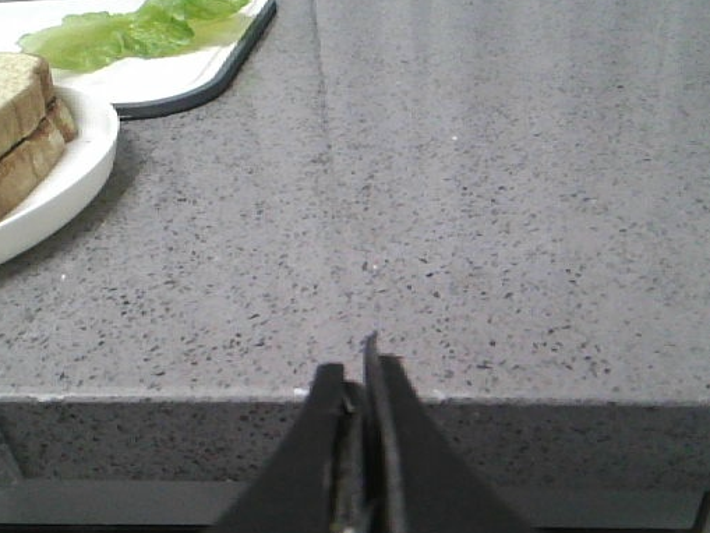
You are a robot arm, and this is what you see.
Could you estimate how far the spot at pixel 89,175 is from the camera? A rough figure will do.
about 28 cm

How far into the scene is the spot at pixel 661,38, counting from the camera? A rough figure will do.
about 41 cm

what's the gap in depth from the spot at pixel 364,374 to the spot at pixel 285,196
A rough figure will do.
about 18 cm

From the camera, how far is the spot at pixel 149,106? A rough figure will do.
about 37 cm

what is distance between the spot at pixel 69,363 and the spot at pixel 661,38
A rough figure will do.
about 38 cm

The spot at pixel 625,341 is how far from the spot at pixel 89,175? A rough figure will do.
about 21 cm

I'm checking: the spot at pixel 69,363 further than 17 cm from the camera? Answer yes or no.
yes

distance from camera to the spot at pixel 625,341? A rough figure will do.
about 21 cm

